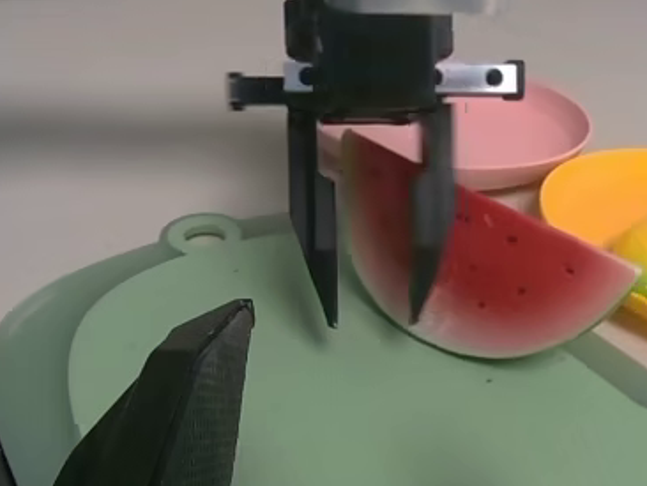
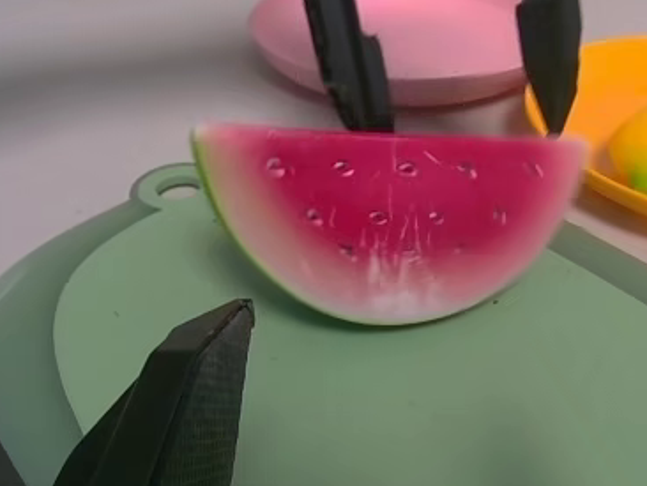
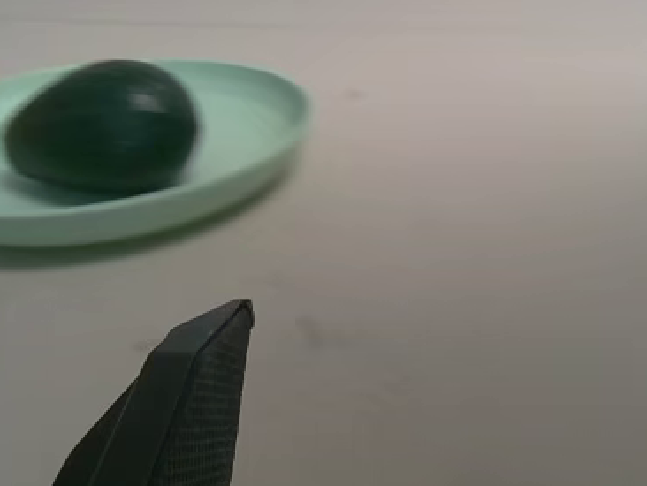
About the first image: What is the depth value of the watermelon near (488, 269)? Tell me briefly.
Maybe 10 inches.
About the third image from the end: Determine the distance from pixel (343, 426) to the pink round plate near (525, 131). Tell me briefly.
Somewhere around 11 inches.
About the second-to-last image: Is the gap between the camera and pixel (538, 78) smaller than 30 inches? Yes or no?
Yes
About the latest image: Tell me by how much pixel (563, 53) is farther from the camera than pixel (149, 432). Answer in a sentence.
Pixel (563, 53) sits 14 inches further back.
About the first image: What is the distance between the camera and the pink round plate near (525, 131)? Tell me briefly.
Roughly 18 inches from the viewpoint.
